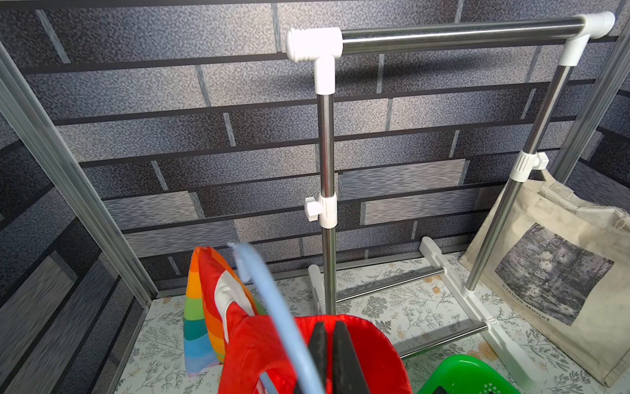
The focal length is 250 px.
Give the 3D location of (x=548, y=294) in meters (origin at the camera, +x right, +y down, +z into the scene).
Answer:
(0.516, 0.200, 0.532)

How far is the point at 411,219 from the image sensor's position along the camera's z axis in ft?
2.466

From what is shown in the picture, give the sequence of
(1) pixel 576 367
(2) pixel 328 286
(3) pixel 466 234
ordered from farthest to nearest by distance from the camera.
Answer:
(3) pixel 466 234
(1) pixel 576 367
(2) pixel 328 286

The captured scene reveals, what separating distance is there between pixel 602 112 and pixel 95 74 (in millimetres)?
1097

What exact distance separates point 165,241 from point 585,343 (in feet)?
3.249

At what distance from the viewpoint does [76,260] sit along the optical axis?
0.549m

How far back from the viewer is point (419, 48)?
0.268m

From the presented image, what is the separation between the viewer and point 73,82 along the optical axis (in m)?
0.446

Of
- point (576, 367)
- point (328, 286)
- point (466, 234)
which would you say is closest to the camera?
point (328, 286)

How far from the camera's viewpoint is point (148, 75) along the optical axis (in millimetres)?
456

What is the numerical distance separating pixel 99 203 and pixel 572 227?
1.048 metres

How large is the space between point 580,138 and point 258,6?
83.6cm

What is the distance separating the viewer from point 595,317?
1.551 ft

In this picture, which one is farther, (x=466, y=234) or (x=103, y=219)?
(x=466, y=234)

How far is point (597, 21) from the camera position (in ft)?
0.995

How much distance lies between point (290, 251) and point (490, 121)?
0.626 meters

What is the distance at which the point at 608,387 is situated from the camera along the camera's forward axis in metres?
0.489

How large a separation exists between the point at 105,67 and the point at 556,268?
97.6cm

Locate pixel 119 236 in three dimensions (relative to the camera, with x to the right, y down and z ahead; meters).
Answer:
(-0.474, 0.088, 0.633)

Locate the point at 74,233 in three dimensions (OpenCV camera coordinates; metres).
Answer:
(-0.500, 0.071, 0.548)

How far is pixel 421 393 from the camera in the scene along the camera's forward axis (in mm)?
446

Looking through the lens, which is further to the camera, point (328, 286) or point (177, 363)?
point (177, 363)
